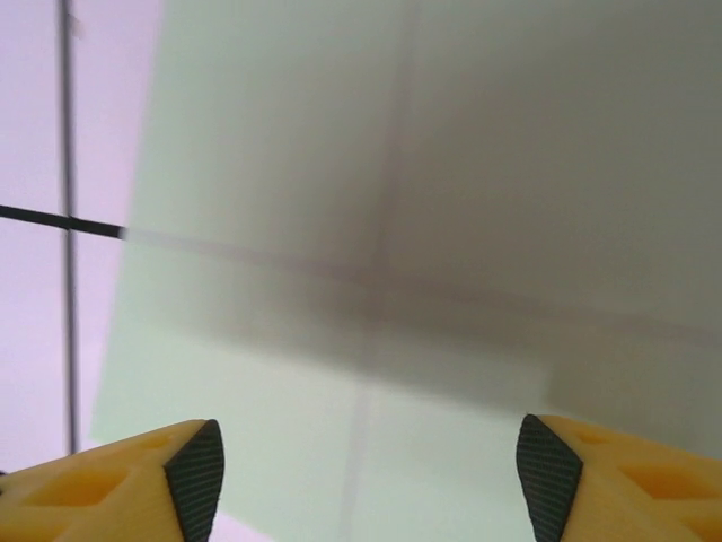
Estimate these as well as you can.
Q: What depth does the camera see the surface at <720, 307> at in millimeters?
A: 92 mm.
Q: When you look at this picture and think about how far things are from the camera, which would you say is nearer, the surface at <169, 348> or the surface at <697, 483>?
A: The surface at <697, 483>.
Q: Is the surface at <117, 61> nearer to the point the photo was taken from than the surface at <535, 70>? Write 1 for yes and 0 for no.
A: 0
Q: The surface at <720, 307> from the surface at <102, 102>, distance in millimeters?
A: 163 mm.
